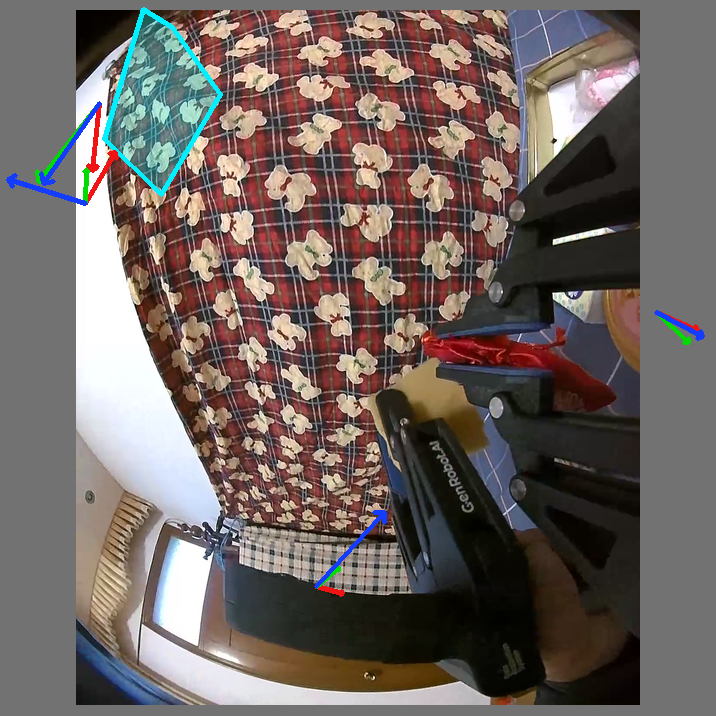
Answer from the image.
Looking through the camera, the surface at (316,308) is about 41.7 cm away.
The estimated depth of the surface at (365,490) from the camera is 77.5 cm.
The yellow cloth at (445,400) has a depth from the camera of 15.9 cm.
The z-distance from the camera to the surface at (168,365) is 46.0 cm.
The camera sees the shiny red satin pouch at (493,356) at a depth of 10.7 cm.
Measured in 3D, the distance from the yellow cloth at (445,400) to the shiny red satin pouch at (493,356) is 5.9 cm.
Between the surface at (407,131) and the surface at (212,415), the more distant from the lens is the surface at (212,415).
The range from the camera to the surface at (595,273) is 4.0 cm.
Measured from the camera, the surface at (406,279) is 40.4 cm away.
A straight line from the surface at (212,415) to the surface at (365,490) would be 51.7 cm long.
